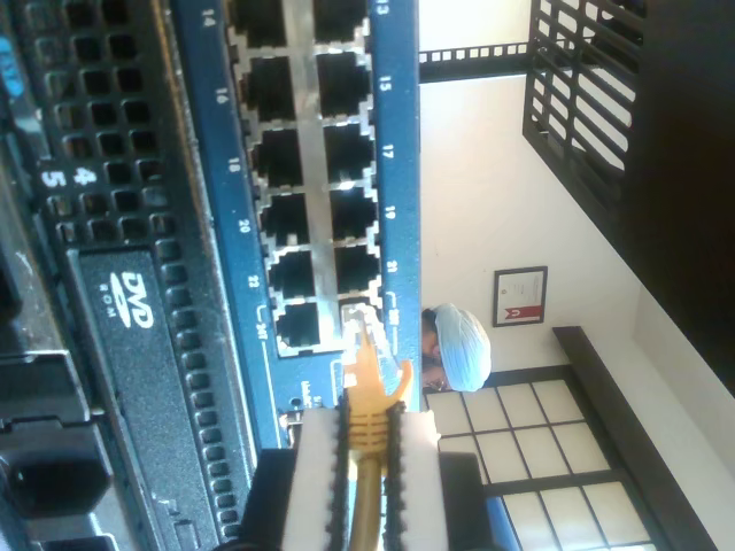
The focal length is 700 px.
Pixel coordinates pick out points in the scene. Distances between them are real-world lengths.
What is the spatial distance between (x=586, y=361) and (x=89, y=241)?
4.543 meters

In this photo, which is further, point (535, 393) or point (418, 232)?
point (535, 393)

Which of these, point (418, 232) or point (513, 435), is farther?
point (513, 435)

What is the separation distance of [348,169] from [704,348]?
0.836ft

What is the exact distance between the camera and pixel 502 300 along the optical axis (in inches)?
167.59

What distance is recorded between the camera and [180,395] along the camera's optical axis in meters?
0.158

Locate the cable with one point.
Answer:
[369,432]

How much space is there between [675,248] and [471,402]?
4157 mm

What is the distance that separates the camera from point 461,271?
155.23 inches

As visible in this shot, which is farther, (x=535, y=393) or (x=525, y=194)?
(x=535, y=393)

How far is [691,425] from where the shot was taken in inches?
157.35

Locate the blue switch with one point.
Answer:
[396,173]

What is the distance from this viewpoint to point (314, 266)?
15.8cm

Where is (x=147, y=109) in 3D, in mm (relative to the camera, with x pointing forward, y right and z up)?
(123, -40, 29)

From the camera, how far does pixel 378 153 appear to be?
14.5 cm

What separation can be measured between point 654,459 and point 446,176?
1920 millimetres

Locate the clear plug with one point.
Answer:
[360,328]

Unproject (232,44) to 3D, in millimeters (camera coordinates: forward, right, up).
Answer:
(128, -26, 42)

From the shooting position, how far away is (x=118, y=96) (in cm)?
12.1

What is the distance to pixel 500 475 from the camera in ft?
13.113
